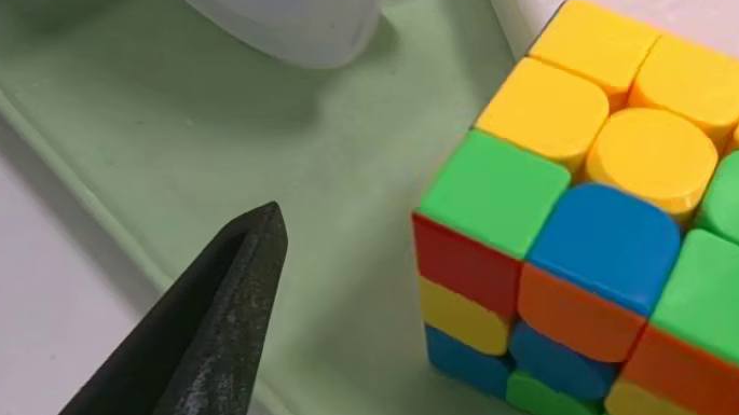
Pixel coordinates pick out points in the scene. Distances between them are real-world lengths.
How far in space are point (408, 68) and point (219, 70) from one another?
2.05 inches

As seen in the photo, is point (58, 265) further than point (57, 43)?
No

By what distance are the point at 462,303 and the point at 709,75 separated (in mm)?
55

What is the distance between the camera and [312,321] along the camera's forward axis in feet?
0.511

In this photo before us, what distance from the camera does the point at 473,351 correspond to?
0.127 m

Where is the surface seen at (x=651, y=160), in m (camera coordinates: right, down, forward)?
(0.042, -0.007, 0.100)

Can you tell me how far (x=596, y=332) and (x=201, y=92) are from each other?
138 millimetres

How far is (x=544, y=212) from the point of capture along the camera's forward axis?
0.320 ft

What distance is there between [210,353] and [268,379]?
0.062m

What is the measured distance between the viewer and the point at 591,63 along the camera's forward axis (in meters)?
0.113

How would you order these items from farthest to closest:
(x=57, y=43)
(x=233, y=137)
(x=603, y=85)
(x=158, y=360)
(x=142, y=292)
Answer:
(x=57, y=43) > (x=233, y=137) > (x=142, y=292) > (x=603, y=85) > (x=158, y=360)

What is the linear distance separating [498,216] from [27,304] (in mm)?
120

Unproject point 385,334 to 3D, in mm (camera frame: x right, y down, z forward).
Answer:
(4, 28, 151)

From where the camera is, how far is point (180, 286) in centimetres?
10.0

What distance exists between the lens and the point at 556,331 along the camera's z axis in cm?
10.2

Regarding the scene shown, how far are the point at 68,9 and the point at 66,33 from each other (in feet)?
0.036

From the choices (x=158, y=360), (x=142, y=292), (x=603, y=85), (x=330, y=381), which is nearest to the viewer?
(x=158, y=360)

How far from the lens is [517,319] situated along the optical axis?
0.109 meters

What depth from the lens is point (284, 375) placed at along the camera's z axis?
0.489 feet

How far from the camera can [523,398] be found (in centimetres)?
13.1

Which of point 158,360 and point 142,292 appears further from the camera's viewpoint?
point 142,292

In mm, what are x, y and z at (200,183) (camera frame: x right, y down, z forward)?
(-41, -5, 181)
